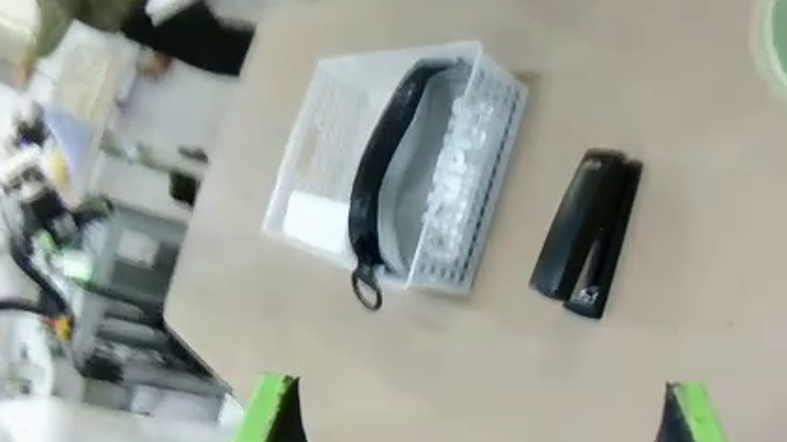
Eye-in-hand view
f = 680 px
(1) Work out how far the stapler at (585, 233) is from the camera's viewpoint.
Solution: 449 millimeters
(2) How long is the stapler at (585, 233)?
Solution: 112 millimeters
